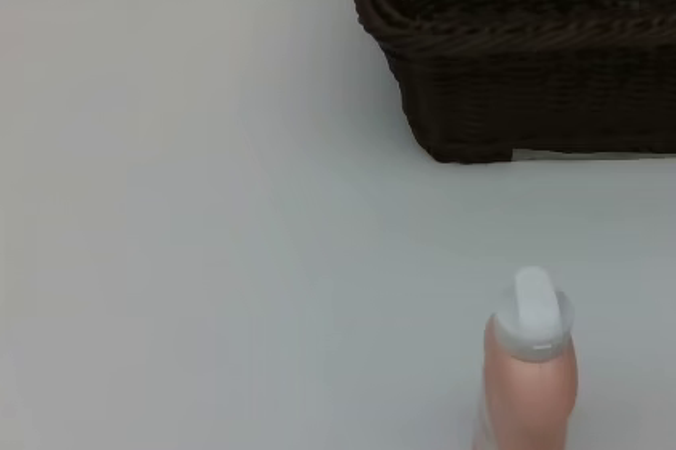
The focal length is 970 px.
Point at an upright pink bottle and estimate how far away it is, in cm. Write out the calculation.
Location: (531, 412)
Opposite edges: (483, 391), (575, 401)
Span in the image = sqrt((575 - 483)^2 + (401 - 391)^2) = 93 px
Actual span ≈ 3.5 cm
Distance from the camera = focal length * actual span / span in the image = 970 * 3.5 / 93 = 36.5 cm
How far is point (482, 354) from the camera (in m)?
0.457
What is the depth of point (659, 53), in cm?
46.6
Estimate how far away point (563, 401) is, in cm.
34.3
